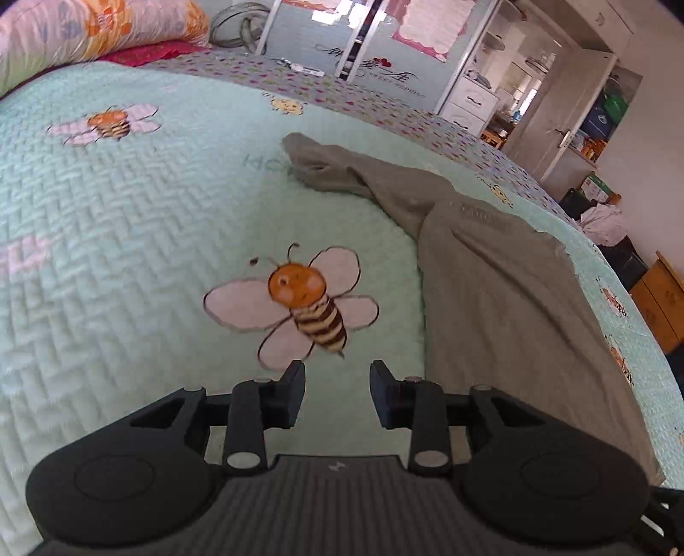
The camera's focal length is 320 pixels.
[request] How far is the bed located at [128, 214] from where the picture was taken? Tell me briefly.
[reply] The bed located at [128, 214] sits about 22.9 centimetres away.
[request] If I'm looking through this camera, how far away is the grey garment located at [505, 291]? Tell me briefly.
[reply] That's 35.0 centimetres.
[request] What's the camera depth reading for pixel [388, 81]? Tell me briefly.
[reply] Somewhere near 188.9 centimetres.
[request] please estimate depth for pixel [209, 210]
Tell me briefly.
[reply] Its depth is about 27.3 centimetres.
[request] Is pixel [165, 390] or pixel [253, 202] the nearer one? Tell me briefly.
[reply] Pixel [165, 390].
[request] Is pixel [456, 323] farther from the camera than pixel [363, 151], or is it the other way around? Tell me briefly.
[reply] That's pixel [363, 151].
